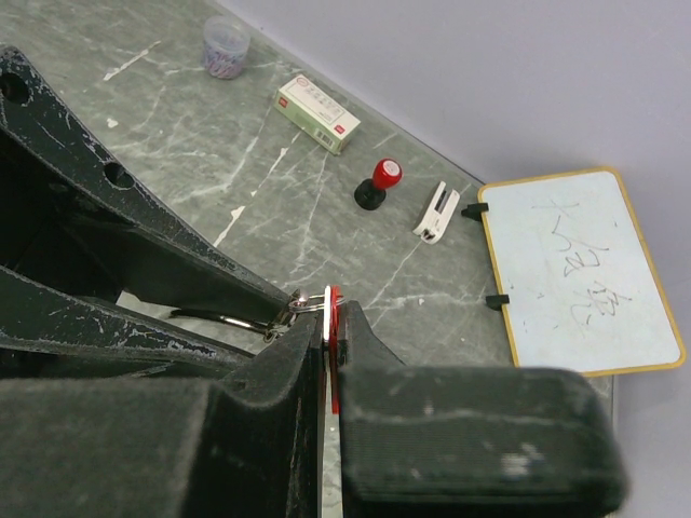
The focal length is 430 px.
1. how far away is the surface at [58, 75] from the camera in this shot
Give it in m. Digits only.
0.493
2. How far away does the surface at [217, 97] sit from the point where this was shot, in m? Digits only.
0.571
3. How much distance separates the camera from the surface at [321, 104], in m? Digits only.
0.593
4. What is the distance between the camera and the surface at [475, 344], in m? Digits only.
0.575
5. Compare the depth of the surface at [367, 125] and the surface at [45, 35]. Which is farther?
surface at [367, 125]
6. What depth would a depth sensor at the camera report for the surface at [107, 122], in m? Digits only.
0.493
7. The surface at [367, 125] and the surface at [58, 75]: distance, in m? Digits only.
0.407
